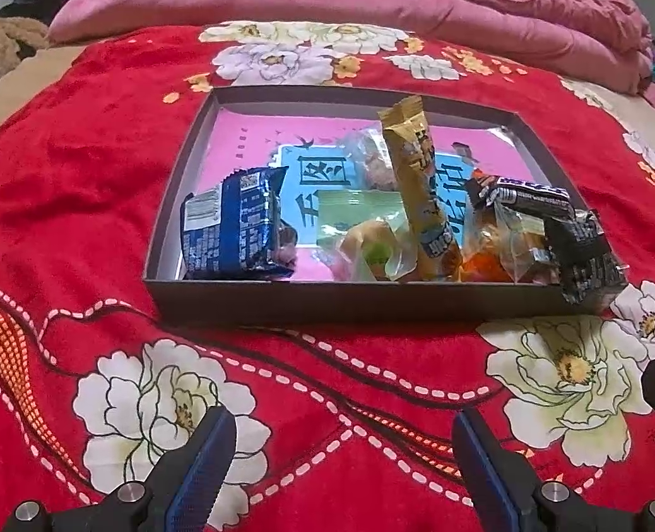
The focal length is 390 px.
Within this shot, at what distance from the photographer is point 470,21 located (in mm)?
596

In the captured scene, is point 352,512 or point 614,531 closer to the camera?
point 614,531

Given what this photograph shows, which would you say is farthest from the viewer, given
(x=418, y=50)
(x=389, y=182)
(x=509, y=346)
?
(x=418, y=50)

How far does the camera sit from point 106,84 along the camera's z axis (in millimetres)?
383

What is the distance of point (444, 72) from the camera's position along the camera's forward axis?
41.6 cm

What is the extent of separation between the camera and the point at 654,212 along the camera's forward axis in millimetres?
312

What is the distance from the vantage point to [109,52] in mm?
430

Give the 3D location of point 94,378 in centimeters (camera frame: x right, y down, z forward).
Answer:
(-11.4, 5.1, 15.8)

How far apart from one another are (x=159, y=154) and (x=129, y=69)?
24.9 centimetres

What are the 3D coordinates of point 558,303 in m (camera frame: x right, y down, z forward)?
(0.145, 0.020, 0.213)

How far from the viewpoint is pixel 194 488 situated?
0.256ft

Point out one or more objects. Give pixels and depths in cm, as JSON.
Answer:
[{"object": "tall yellow packet", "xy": [418, 189], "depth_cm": 19.4}, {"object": "dark shallow box", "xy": [355, 305], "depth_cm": 19.6}, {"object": "blue biscuit pack", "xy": [233, 226], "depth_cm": 19.1}, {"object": "black packet", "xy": [582, 252], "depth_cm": 18.3}]

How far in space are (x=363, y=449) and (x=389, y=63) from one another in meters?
0.414

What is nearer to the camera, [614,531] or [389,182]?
[614,531]

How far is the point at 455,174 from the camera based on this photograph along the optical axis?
1.007 feet

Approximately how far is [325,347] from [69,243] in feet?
0.638

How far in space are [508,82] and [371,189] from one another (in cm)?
38.4

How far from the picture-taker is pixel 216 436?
98 millimetres
